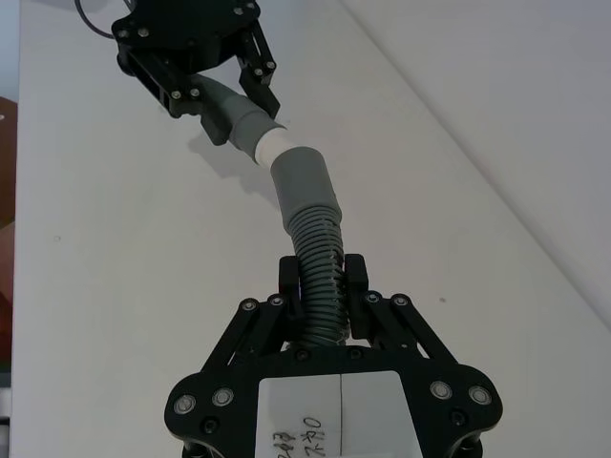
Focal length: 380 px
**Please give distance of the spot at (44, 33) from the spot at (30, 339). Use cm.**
37.1 centimeters

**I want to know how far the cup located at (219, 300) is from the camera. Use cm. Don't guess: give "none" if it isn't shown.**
none

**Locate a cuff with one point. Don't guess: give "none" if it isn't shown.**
(301, 180)

